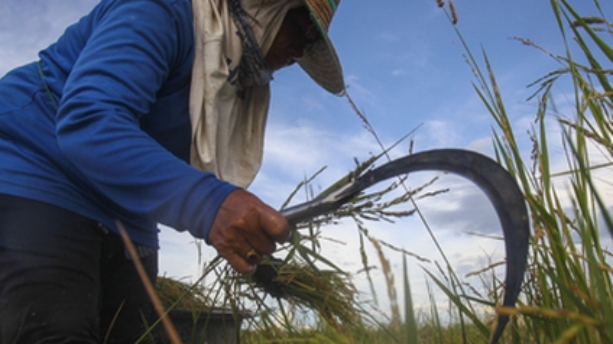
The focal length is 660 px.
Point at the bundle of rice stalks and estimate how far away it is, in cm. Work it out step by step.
Position in the image: (310, 289)
Opposite edges: (258, 268), (357, 310)
Apparent size = √((357 - 258)² + (310 - 268)²) = 108 px
True size ≈ 21.6 cm
Depth = focal length · true size / apparent size = 660 · 21.6 / 108 = 132.0 cm
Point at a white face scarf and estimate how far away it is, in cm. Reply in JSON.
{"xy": [221, 68], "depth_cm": 114.6}
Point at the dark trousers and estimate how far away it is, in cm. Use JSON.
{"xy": [51, 285], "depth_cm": 106.2}
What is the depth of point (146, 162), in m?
0.880
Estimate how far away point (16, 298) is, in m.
1.045
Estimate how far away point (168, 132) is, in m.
1.205
